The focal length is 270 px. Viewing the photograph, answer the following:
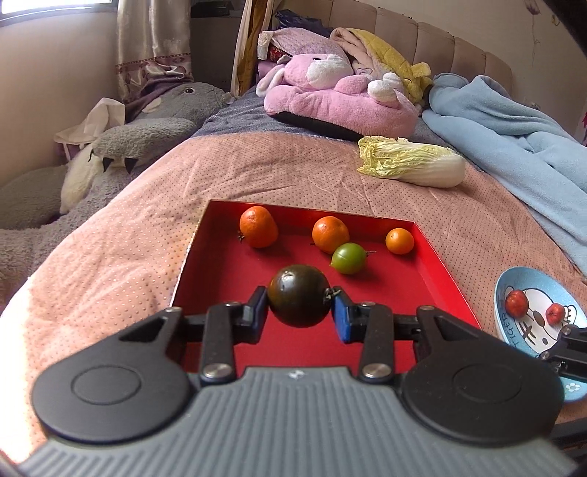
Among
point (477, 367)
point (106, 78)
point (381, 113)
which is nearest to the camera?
point (477, 367)

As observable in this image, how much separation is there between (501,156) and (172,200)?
0.688m

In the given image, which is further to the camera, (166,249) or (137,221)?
(137,221)

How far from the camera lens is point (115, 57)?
0.944 m

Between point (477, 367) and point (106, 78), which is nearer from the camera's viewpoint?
point (477, 367)

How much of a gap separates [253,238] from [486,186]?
1.590 feet

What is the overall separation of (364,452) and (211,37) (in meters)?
1.755

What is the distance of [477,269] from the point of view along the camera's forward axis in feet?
0.963

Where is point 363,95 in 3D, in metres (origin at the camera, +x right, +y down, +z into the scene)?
(0.140, -0.277, 0.522)

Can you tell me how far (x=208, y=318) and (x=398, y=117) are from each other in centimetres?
54.7

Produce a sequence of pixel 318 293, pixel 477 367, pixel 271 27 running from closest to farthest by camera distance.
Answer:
pixel 477 367
pixel 318 293
pixel 271 27

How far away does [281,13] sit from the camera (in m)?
1.192

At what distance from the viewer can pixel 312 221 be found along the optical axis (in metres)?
0.294

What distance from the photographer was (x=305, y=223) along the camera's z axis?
0.296m

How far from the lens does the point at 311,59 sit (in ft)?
1.890

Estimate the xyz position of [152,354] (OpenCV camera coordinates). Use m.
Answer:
(-0.039, 0.035, 0.060)

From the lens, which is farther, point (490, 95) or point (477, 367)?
point (490, 95)

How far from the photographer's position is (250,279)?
23.4cm

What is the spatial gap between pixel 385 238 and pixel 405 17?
1.939m

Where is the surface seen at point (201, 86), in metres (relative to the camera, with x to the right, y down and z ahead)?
(-0.464, -0.674, 1.135)

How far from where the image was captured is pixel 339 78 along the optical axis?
555 millimetres

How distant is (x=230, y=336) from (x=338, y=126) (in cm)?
52.2

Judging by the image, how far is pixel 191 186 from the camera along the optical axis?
33.0 cm
